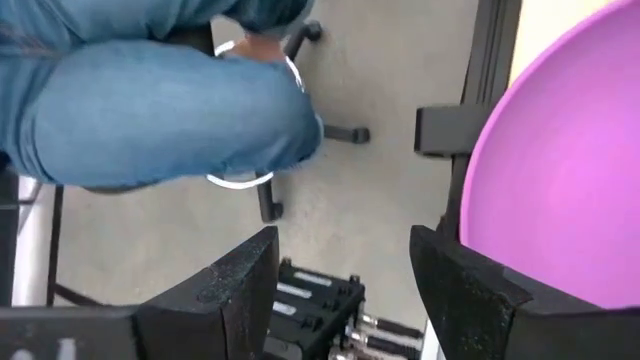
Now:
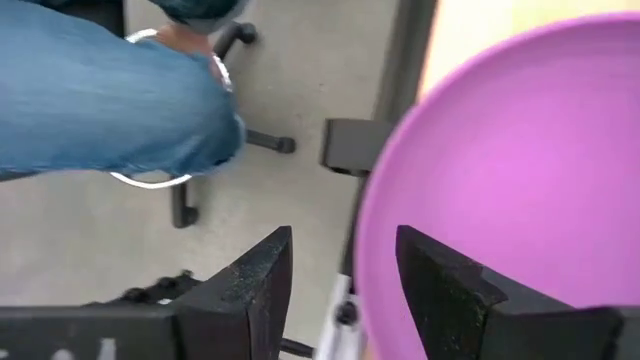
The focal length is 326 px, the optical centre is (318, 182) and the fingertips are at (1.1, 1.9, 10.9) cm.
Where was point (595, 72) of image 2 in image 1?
out of view
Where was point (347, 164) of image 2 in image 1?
[440, 149]
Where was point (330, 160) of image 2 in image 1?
[422, 147]
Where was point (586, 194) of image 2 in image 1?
out of view
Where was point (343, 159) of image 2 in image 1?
[435, 145]
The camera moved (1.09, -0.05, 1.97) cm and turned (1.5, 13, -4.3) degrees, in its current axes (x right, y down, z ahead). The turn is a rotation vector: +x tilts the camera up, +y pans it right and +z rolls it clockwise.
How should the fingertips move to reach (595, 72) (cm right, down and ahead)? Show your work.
Match in image 1: out of view, so can't triangulate
Depth ≈ 13.2 cm
Right of the camera ≈ 11.4 cm
Down from the camera ≈ -4.5 cm
Offset = (right, down, depth) - fingertips = (11.4, -4.5, 13.2) - (1.1, 1.9, 10.9) = (10.3, -6.4, 2.3) cm
Is that point where the fingertips would close? no
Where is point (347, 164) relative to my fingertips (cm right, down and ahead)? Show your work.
Match in image 1: (440, 149)
Lens distortion: small
Without the rotation = (440, 149) rotated by (-1.5, -13, 4.3) degrees = (363, 165)
Shift in x = 363 - 347 = 16 px
Pixels from centre = 363 - 318 = 45 px
Depth = (focal length · move right - pixels from centre · move ahead) / shift = (326 · 1.09 - 45 · 1.97) / 16 = (355.34 - 88.65) / 16 = 266.69 / 16 = 16.7 cm
Right of the camera = (x - centre x) · depth / focal length = (347 - 318) · 16.7 / 326 = 1.5 cm
Down from the camera = (y - centre y) · depth / focal length = (164 - 182) · 16.7 / 326 = -0.9 cm
Offset = (right, down, depth) - fingertips = (1.5, -0.9, 16.7) - (1.1, 1.9, 10.9) = (0.4, -2.8, 5.8) cm
Is that point where the fingertips would close? no
